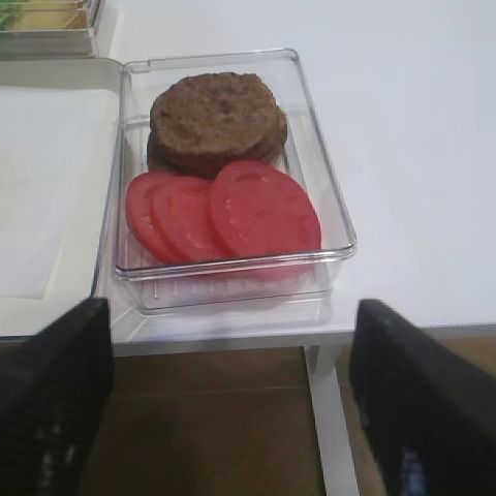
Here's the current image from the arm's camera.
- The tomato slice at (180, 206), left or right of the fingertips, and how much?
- 3.1 cm left
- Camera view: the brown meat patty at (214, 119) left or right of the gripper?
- Left
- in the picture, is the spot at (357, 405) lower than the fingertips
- Yes
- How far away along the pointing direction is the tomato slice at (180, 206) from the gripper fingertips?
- 18.4 cm
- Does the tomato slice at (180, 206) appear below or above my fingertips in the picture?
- Above
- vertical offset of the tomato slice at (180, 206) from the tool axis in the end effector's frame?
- 2.9 cm down
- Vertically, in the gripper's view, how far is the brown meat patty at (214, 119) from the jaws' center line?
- 1.4 cm up
